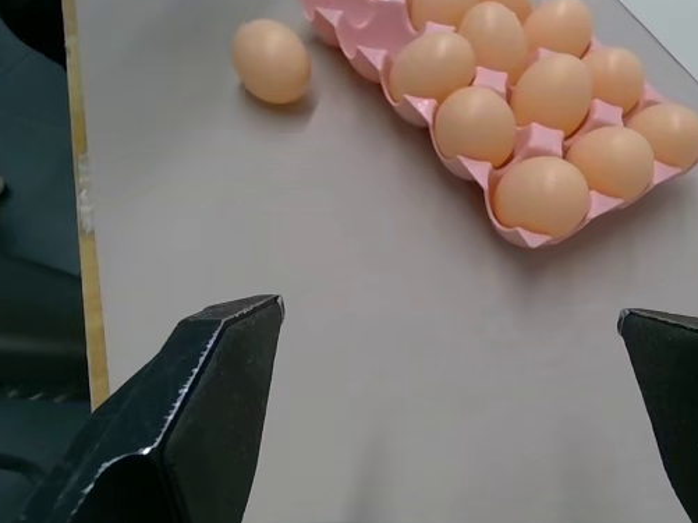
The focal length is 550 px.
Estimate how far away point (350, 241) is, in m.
0.256
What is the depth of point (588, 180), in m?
0.259
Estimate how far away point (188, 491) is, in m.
0.060
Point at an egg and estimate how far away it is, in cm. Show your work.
Location: (542, 195)
Endpoints: (498, 184), (588, 205)
Size in the image = sqrt((588 - 498)^2 + (205 - 184)^2) = 92 px
Actual size ≈ 4.1 cm
Distance = focal length * actual size / size in the image = 550 * 4.1 / 92 = 24.5 cm
